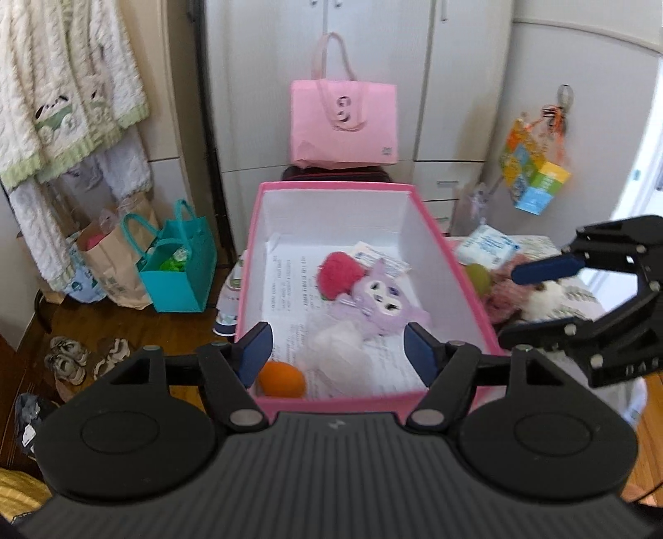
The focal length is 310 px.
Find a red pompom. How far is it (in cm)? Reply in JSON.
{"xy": [339, 272], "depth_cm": 37.6}
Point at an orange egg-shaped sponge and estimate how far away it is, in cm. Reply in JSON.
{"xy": [281, 380], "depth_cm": 26.3}
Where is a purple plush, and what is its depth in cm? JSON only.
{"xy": [378, 306], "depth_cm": 33.6}
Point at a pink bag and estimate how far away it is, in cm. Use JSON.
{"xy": [344, 122], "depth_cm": 83.9}
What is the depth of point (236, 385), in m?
0.072
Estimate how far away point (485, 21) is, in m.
0.755
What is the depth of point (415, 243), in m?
0.393
